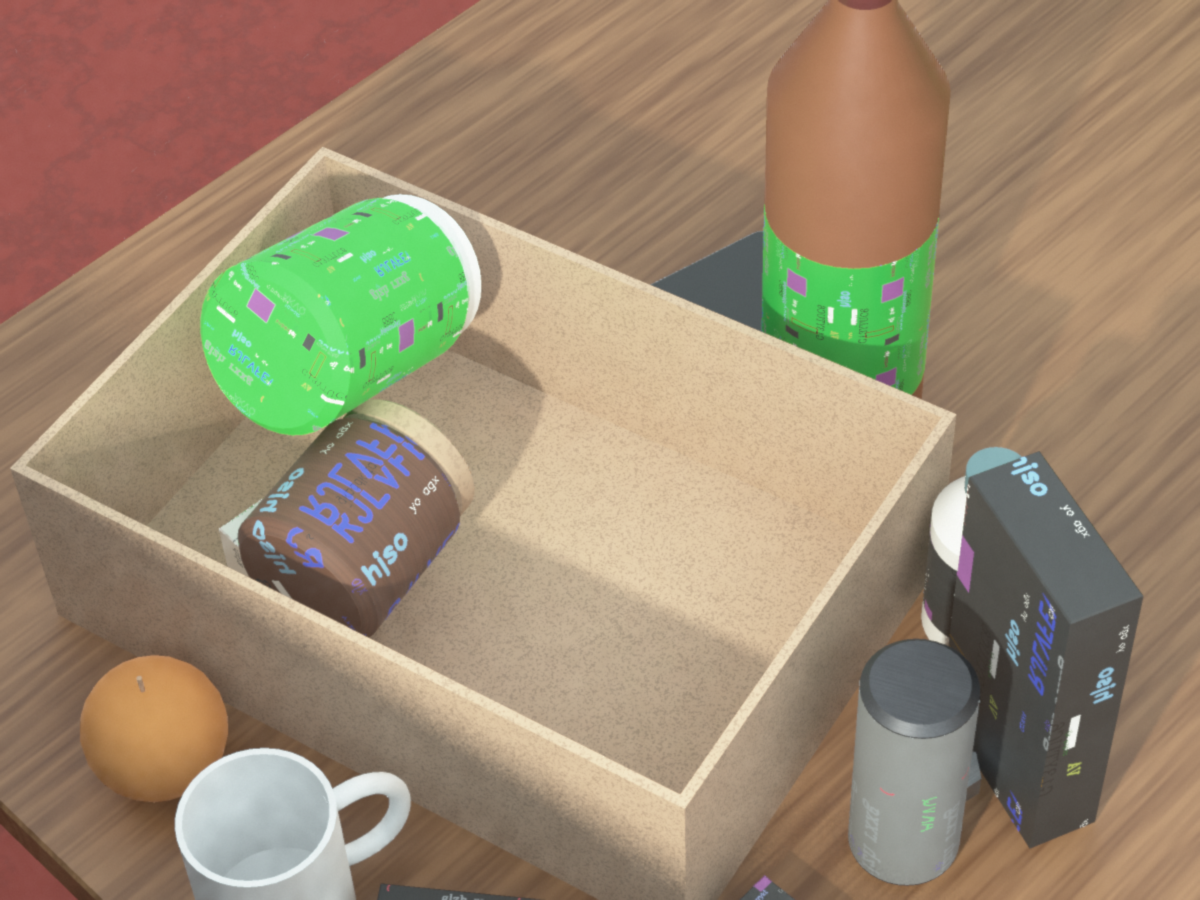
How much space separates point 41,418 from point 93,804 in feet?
0.85

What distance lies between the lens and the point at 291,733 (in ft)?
4.21

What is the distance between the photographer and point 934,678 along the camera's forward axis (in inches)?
44.63

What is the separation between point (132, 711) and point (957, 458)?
0.46 meters

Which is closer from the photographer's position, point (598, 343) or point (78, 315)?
point (598, 343)

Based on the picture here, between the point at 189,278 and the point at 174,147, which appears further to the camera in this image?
the point at 174,147

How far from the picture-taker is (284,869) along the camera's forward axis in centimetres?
123.2

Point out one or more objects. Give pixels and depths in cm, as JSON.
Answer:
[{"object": "jar", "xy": [359, 515], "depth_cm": 123.5}, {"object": "mug", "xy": [278, 828], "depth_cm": 122.7}]

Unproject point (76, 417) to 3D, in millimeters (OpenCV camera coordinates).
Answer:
(-259, -16, 1272)

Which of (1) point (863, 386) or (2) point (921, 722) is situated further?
(1) point (863, 386)

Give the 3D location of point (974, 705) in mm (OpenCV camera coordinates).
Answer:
(164, 112, 1127)

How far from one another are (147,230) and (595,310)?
0.32 metres

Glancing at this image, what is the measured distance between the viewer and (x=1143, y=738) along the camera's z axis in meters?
1.27

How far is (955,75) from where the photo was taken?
5.193 ft

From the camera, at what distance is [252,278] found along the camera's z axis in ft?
4.03

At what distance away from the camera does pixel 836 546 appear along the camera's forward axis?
1348 mm

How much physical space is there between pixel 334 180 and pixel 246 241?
72 millimetres

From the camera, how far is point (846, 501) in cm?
133.9
